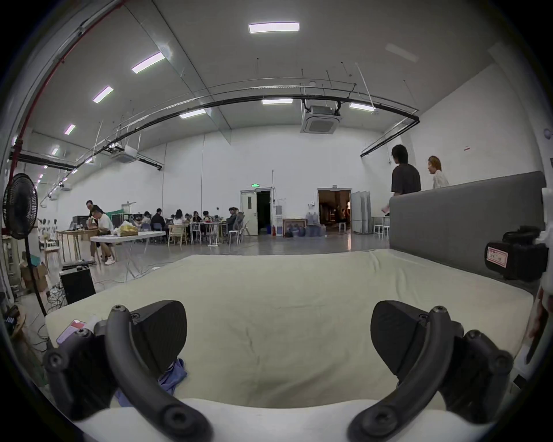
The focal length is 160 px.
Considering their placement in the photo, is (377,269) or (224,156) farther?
(224,156)

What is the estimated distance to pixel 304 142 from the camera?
7132mm

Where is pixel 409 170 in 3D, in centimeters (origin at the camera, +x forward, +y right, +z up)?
(153.2, 165.0, 63.3)

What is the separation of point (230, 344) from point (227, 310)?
0.197 m

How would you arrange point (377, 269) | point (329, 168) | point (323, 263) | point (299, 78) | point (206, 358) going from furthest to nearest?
point (329, 168) → point (299, 78) → point (323, 263) → point (377, 269) → point (206, 358)

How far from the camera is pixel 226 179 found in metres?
7.252

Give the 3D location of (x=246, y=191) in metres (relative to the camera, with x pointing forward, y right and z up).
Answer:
(7.329, -1.360, 1.386)

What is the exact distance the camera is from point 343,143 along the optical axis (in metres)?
7.095

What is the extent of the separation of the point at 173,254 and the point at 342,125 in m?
8.713

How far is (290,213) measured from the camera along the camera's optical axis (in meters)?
7.233

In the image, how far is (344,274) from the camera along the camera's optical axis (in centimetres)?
86.4

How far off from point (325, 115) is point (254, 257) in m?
3.898

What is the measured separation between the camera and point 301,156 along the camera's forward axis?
7174mm

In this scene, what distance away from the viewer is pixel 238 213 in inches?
217.45

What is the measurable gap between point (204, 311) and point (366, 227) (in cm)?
691.4

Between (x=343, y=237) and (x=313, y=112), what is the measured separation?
14.916 ft

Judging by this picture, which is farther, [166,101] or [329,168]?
[329,168]

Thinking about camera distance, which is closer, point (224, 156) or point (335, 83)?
point (335, 83)

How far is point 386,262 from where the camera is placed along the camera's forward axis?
97.6 centimetres

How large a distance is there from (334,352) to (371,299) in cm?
33.7

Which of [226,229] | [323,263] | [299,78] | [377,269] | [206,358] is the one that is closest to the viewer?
[206,358]

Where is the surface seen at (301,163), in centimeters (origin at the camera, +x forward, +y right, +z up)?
(718.7, 115.9, 269.5)

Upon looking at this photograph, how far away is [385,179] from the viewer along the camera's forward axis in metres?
7.087
